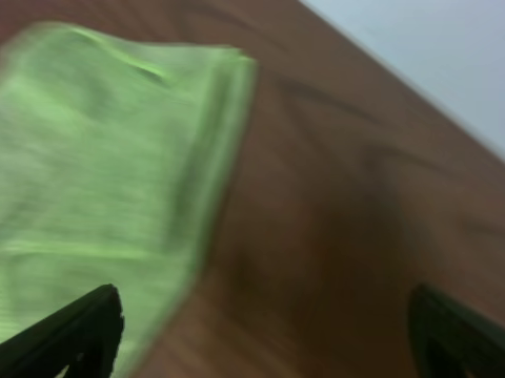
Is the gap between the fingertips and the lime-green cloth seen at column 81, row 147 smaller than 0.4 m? Yes
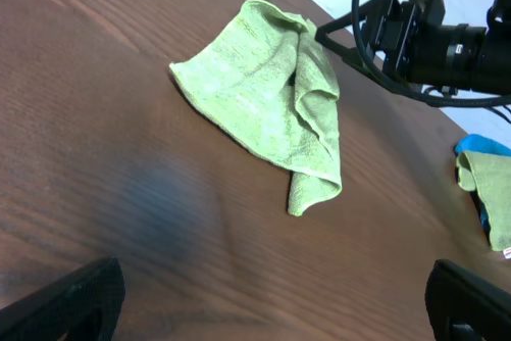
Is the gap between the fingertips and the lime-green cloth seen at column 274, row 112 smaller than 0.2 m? No
